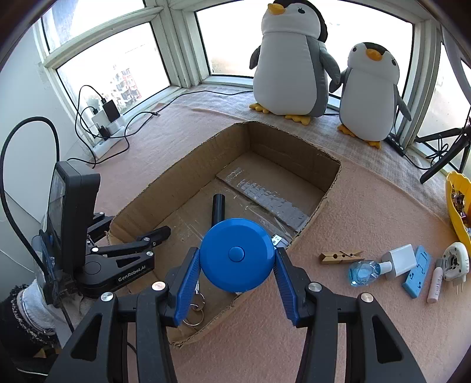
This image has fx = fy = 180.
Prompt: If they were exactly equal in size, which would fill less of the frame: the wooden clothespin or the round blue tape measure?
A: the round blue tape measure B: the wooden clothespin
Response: B

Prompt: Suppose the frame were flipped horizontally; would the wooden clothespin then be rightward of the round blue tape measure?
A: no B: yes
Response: A

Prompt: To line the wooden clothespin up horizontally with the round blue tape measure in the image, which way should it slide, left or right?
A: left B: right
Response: A

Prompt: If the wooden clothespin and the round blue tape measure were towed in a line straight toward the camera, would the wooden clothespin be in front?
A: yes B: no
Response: B

